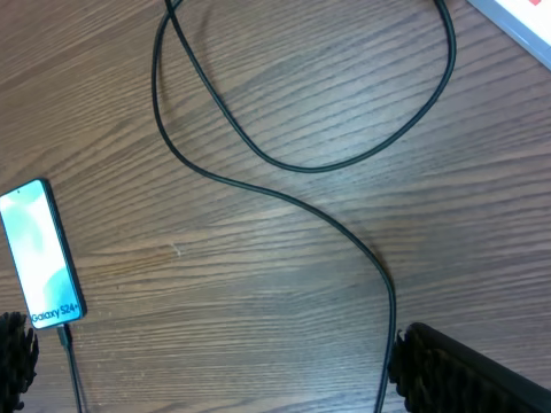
Euclidean distance to the phone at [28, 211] from fingertips ... 38.1 centimeters
